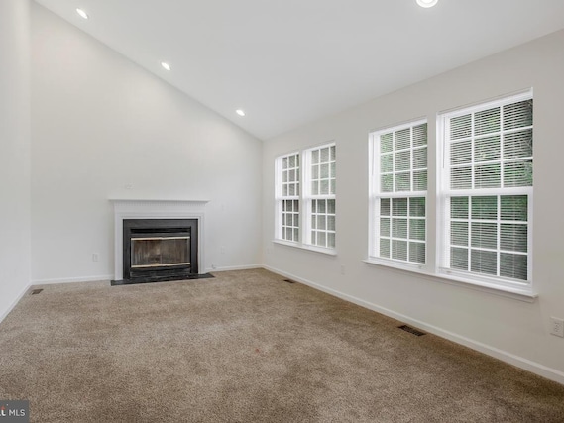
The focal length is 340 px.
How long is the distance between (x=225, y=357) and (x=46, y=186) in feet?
13.8

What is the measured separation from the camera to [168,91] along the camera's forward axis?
5907mm

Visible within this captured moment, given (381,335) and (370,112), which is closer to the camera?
(381,335)

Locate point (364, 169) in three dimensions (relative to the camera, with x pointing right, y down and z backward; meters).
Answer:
(0.96, -0.49, -4.05)

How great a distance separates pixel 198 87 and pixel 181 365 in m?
4.35

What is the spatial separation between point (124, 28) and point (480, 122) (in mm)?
4496

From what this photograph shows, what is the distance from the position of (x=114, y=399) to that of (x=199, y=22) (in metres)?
3.68

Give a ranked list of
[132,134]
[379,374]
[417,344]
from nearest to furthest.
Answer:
[379,374] < [417,344] < [132,134]

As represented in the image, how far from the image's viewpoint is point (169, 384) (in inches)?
89.5

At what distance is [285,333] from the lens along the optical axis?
3239 mm

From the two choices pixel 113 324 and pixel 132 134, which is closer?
pixel 113 324

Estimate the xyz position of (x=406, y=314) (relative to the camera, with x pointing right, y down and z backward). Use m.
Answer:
(1.27, 1.05, -3.51)

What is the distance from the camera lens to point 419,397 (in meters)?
2.16

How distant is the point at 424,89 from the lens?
3345 mm

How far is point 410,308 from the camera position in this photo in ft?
11.4

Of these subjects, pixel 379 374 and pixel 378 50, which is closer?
pixel 379 374

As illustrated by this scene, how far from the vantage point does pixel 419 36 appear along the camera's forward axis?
285cm

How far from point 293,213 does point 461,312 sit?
10.5 ft

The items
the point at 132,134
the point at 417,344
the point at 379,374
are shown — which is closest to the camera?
the point at 379,374

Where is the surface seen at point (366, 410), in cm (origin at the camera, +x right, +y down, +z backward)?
(49, 116, -201)

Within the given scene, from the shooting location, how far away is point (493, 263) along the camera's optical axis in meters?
2.87

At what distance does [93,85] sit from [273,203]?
348cm

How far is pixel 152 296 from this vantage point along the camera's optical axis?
4547 mm
